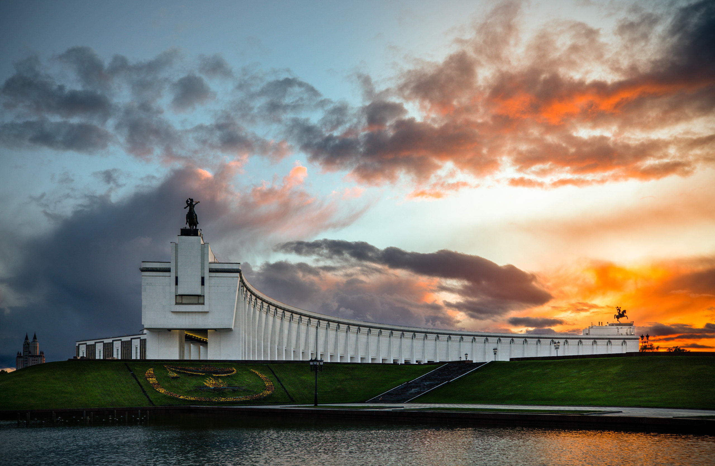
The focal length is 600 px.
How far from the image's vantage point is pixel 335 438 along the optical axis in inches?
1005

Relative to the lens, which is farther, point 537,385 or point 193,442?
point 537,385

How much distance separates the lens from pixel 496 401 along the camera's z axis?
41594 millimetres

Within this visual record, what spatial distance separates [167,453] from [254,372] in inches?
1198

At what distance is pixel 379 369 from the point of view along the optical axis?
57844 millimetres

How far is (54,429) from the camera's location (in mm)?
31609

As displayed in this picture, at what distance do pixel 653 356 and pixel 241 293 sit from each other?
42.3 m

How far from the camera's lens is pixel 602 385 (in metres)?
41.1

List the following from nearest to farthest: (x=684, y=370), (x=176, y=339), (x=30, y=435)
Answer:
1. (x=30, y=435)
2. (x=684, y=370)
3. (x=176, y=339)

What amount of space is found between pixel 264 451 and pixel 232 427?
333 inches

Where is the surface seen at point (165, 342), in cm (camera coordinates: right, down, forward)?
(-2047, 1163, 6438)

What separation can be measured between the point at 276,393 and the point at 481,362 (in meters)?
21.1

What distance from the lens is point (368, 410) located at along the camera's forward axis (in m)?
34.1

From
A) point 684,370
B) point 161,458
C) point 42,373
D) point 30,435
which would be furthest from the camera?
point 42,373

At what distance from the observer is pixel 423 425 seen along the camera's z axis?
97.8ft

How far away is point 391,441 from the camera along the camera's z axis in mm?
24516

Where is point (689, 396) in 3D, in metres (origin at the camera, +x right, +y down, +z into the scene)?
(19.62, 9.64, 35.62)

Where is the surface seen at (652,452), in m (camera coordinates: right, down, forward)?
(9.90, 7.36, 20.22)

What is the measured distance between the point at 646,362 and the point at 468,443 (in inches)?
1076

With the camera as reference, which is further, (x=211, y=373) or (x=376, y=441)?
(x=211, y=373)

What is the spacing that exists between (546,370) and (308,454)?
3200 cm

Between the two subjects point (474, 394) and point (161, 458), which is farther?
point (474, 394)

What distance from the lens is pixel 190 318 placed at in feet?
206
